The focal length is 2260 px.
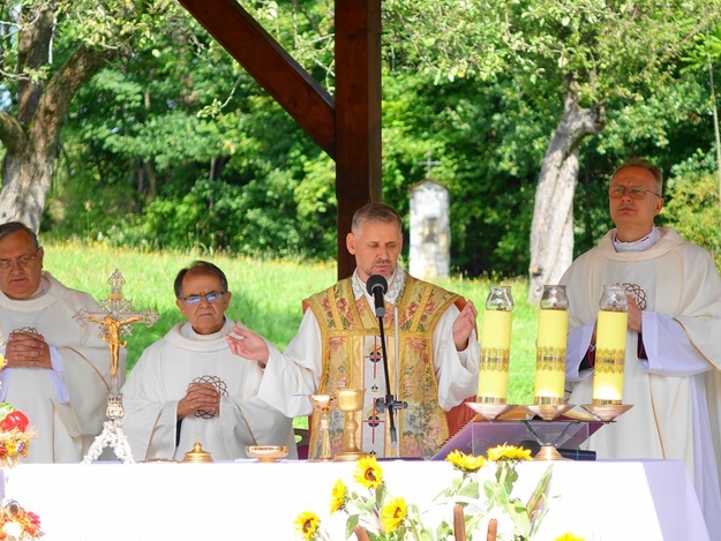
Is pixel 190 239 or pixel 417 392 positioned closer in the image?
pixel 417 392

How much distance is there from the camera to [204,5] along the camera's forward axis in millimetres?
10721

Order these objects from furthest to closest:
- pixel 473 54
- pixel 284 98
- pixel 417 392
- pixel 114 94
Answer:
pixel 114 94, pixel 473 54, pixel 284 98, pixel 417 392

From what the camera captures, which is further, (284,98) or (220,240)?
(220,240)

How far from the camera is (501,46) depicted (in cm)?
2913

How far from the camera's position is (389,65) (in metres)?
30.5

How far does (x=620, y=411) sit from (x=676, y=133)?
24118mm

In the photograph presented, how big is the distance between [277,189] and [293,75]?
2109cm

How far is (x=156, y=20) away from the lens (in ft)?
86.1

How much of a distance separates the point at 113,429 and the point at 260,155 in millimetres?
25073

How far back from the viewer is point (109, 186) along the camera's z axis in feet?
106

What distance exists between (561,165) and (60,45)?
7.21 m

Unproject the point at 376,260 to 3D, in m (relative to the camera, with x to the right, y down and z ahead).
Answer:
(0.06, -0.04, 8.46)

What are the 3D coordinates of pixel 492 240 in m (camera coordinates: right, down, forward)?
(1.83, -0.42, 31.40)

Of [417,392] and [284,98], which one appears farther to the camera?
[284,98]

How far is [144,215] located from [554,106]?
604 cm

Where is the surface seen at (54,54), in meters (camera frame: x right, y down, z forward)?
(-4.28, -3.02, 31.63)

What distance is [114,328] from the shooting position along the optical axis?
7.49 m

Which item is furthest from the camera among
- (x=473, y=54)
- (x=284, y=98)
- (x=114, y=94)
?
(x=114, y=94)

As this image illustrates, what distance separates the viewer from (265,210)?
31.7 meters

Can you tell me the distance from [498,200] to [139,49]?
6181 mm

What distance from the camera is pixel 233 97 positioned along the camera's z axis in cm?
3224

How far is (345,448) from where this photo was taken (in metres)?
7.16
